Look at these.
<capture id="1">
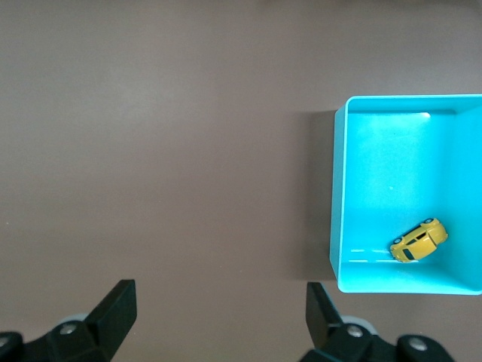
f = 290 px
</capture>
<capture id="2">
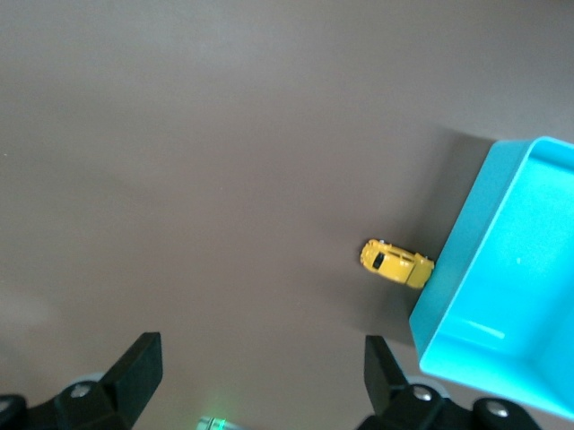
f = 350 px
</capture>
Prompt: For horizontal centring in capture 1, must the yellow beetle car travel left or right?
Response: Left.

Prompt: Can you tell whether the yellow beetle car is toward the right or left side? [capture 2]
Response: Right.

